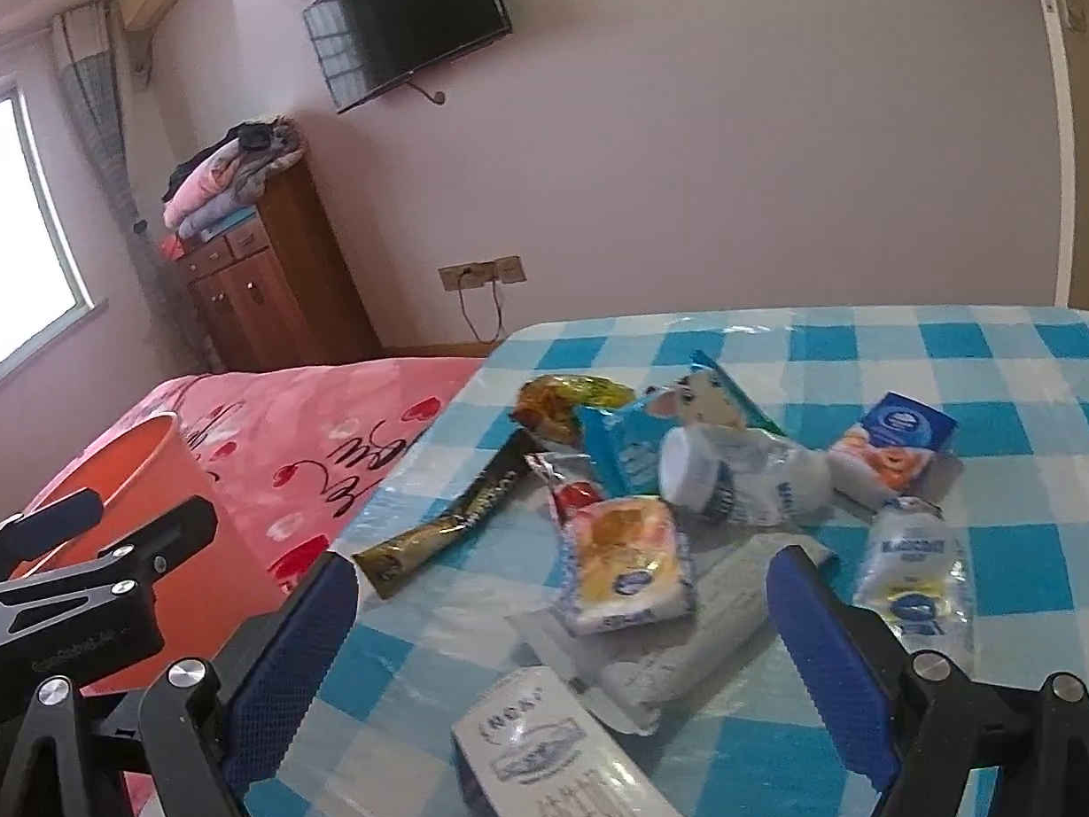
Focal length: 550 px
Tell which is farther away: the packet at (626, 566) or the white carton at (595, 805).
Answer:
The packet.
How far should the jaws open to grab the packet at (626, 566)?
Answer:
55 mm.
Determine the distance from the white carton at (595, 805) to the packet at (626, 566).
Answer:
114 mm.
